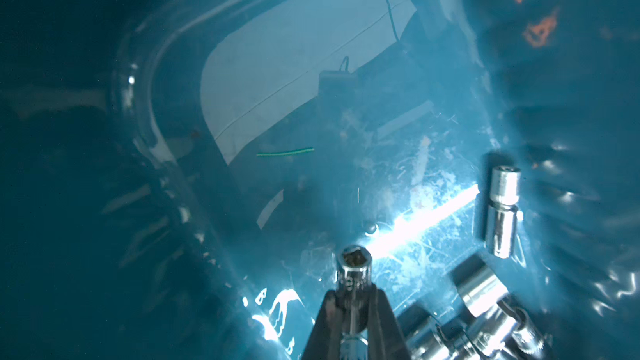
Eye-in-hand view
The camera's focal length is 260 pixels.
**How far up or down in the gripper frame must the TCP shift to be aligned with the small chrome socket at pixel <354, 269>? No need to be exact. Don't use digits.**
two centimetres up

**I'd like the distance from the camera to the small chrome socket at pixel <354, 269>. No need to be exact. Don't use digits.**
nine centimetres

